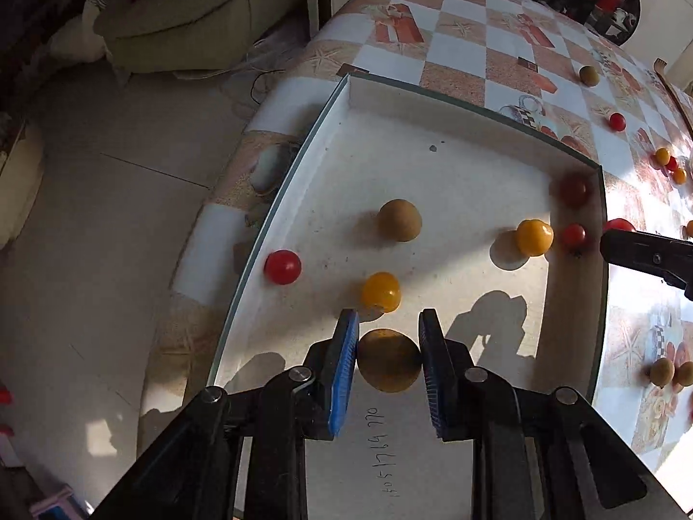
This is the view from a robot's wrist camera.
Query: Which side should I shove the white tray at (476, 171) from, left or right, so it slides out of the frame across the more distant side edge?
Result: right
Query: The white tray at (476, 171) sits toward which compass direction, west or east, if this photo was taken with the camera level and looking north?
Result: east
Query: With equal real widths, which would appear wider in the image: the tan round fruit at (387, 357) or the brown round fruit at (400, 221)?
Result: the tan round fruit
